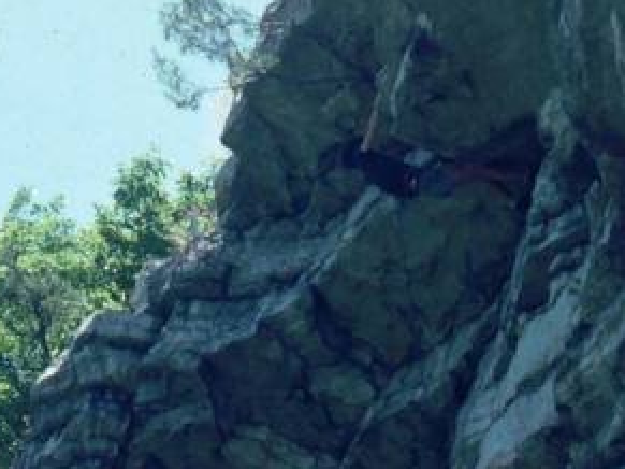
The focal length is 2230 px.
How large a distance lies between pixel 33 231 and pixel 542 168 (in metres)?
26.1

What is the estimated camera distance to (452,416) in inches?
1152

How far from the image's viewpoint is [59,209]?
54.4m

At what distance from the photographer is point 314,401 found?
100.0 feet

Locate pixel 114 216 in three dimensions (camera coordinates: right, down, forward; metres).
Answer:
(-4.33, -0.41, 48.90)

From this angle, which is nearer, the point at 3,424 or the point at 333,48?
the point at 333,48

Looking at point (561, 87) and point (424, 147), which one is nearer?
point (561, 87)

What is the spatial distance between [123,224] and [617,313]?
25315 millimetres

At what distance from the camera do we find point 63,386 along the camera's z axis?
32.0 metres

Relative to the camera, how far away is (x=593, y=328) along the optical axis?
2492cm

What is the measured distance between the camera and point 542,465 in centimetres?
2506

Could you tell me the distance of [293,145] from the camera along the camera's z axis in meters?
32.9

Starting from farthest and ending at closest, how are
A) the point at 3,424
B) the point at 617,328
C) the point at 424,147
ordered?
the point at 3,424
the point at 424,147
the point at 617,328

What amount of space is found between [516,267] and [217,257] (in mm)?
5985

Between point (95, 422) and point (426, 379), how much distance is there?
16.0 feet

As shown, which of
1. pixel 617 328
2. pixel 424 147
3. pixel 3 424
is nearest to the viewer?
pixel 617 328

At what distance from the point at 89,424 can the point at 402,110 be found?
6.46 m

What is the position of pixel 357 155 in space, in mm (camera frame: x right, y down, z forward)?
(637, -1113, 32059)

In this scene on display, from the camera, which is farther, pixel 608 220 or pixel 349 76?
pixel 349 76

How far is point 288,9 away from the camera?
32.9 metres

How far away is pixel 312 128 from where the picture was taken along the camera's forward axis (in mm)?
32649

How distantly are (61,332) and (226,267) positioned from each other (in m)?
14.3

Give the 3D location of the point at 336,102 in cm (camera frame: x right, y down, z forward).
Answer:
(33, -189, 3232)
